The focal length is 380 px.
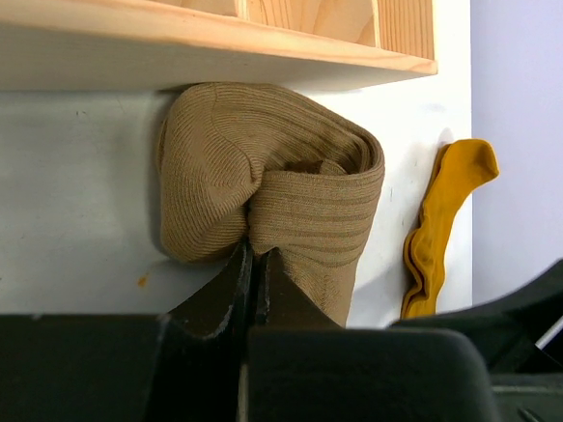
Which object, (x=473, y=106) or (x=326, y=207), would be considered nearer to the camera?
(x=326, y=207)

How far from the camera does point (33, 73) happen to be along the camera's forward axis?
7.9 cm

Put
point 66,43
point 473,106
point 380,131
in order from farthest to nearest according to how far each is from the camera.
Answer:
point 473,106, point 380,131, point 66,43

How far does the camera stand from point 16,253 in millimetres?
96

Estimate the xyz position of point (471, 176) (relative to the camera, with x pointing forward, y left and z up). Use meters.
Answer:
(0.409, -0.205, 0.038)

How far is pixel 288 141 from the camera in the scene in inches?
5.94

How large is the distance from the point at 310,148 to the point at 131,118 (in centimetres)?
6.9

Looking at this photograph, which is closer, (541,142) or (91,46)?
(91,46)

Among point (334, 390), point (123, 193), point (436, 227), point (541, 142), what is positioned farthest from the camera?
point (541, 142)

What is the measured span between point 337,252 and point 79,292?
0.090m

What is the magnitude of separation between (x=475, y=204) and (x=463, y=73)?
196 mm

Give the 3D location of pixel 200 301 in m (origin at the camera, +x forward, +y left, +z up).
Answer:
(0.087, 0.019, -0.021)

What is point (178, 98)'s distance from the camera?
0.122m

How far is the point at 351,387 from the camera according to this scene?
0.030 meters

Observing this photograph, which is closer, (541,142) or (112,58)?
(112,58)

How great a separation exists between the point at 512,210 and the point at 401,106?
33.4 cm

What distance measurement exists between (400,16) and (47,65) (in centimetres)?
17.4

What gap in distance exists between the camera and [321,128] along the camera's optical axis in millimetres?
155

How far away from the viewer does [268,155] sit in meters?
0.144

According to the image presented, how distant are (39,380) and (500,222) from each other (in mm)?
612

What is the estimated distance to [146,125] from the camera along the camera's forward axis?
4.90 inches

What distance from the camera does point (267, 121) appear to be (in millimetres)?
145

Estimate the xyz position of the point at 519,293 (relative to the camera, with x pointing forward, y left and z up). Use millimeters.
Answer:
(213, -133, -46)
